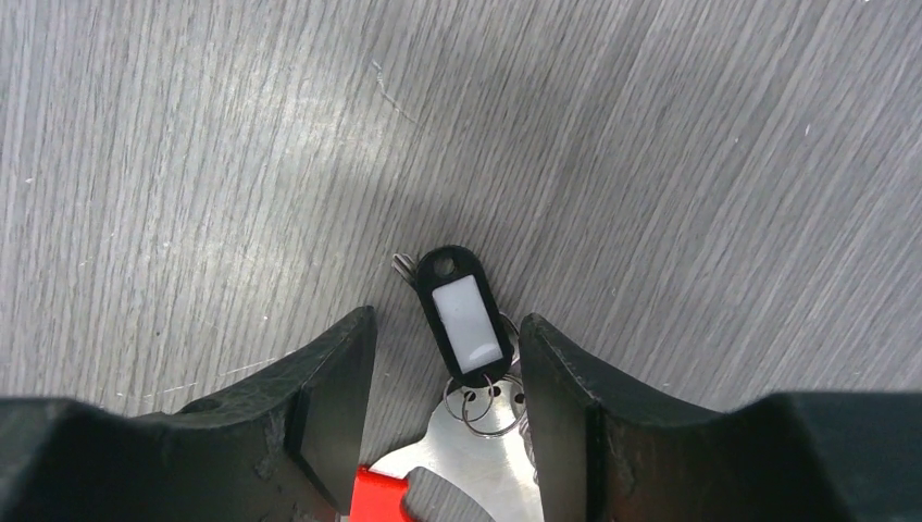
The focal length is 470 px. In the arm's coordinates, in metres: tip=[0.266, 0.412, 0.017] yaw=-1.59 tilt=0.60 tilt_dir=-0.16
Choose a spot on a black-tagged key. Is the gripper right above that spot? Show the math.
Black-tagged key: at (465, 315)
Where the gripper would land: (445, 323)
Offset right in the picture ~ 0.006 m
Offset up in the picture ~ 0.002 m
Picture right, in the arm's axes = (cos(yaw), sin(yaw)) = (cos(-1.59), sin(-1.59)) = (-0.019, -1.000)
Picture up, in the arm's axes = (-sin(yaw), cos(yaw)) = (1.000, -0.019)
Move = offset right * picture right + offset up * picture up = 0.006 * (-0.019, -1.000) + 0.002 * (1.000, -0.019) = (0.002, -0.006) m
New position = tip + move = (0.266, 0.412) + (0.002, -0.006) = (0.268, 0.406) m
Distance to move = sqrt(0.002**2 + (-0.006)**2) = 0.006 m
Lined up (within 0.02 m)? 0.006 < 0.02, so yes
